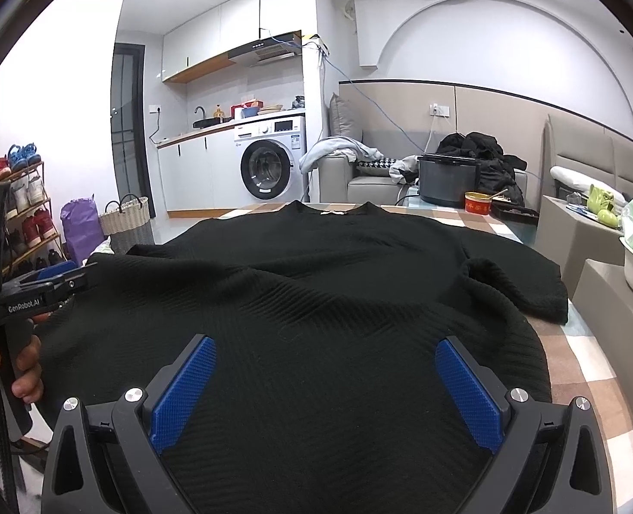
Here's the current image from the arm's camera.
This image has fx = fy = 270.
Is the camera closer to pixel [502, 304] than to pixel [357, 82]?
yep
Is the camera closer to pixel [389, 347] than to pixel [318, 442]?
nope
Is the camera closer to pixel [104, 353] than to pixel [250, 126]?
yep
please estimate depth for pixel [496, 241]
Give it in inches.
roughly 15.5 in
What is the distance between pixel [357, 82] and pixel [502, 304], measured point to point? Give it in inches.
roughly 111.0 in
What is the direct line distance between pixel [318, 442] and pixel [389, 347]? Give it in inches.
roughly 3.8 in
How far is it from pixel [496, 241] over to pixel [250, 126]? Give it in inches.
roughly 89.9 in
